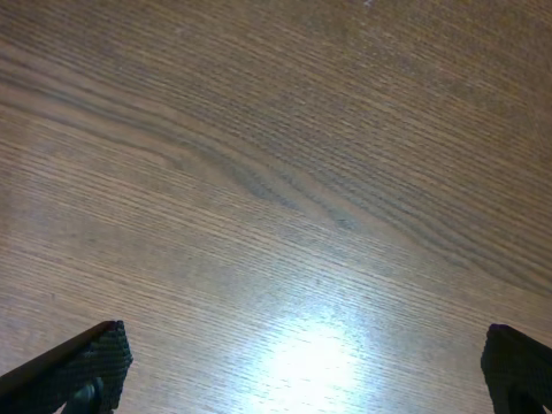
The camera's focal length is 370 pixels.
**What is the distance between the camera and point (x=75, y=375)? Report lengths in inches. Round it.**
3

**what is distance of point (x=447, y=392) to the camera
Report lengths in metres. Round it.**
0.24

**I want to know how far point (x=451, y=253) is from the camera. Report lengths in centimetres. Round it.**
21

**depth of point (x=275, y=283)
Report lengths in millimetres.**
215

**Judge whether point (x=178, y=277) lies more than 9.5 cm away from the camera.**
yes

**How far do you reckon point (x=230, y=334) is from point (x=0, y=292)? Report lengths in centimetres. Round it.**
13

